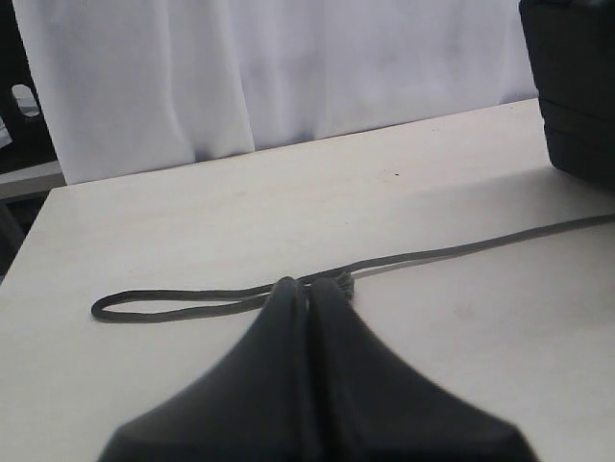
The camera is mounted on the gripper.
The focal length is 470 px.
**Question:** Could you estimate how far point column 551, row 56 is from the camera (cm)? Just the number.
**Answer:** 44.1

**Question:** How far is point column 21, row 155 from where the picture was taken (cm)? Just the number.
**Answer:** 98.5

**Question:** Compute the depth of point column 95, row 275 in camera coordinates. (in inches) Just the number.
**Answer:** 17.7

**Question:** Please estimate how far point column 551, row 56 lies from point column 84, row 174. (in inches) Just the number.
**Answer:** 21.8

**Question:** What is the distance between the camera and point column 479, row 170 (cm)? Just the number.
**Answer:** 55.7

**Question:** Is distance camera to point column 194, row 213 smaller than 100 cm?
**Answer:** yes

